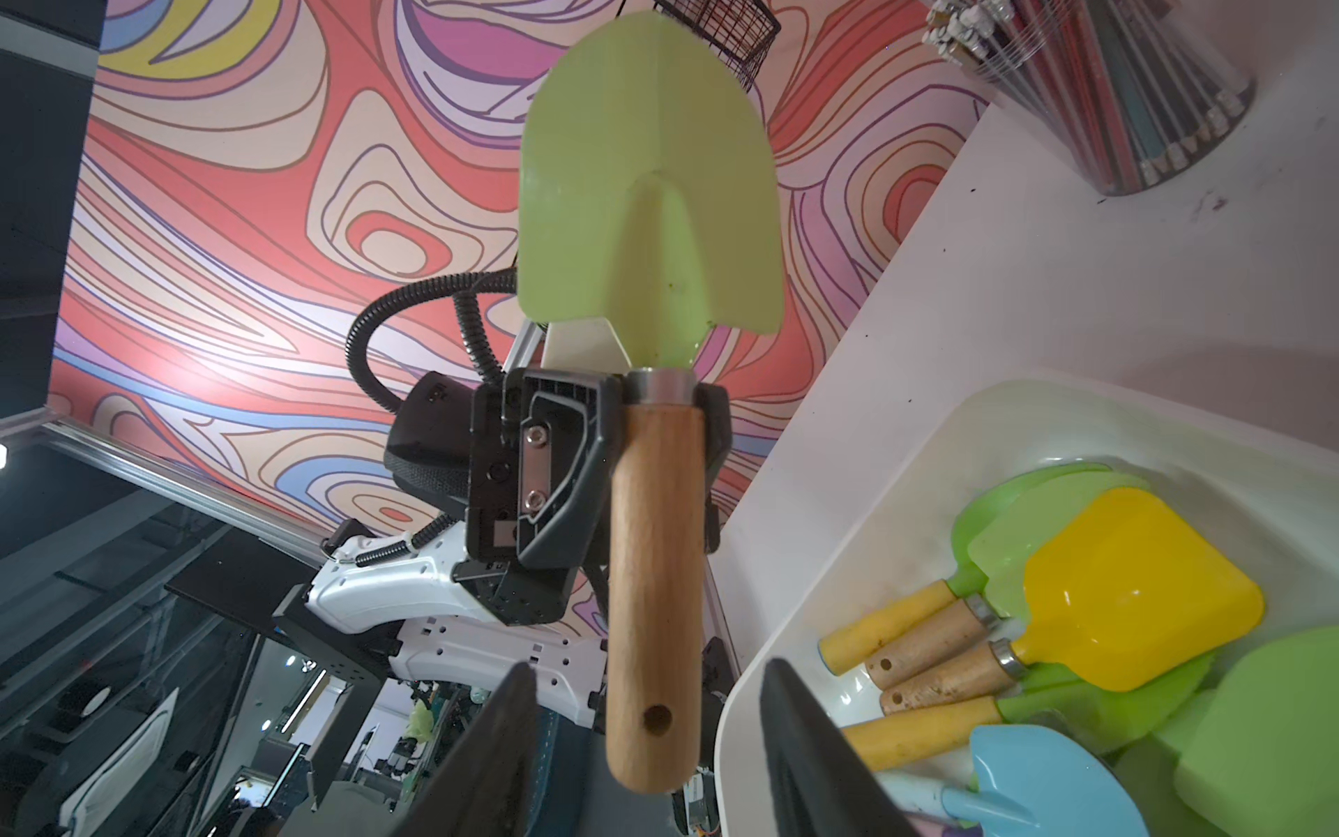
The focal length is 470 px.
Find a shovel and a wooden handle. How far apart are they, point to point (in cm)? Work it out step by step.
Shovel: at (648, 176), depth ~ 11.8 cm
Wooden handle: at (653, 448), depth ~ 11.3 cm
Gap in the image plane ~ 6.4 cm
Depth gap = 11.8 - 11.3 = 0.5 cm
Total distance = sqrt(gap in the image plane**2 + depth gap**2) = sqrt(6.4**2 + 0.5**2) = 6.4 cm
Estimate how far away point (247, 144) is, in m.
0.572
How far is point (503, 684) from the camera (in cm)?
8.5
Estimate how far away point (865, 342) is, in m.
0.569
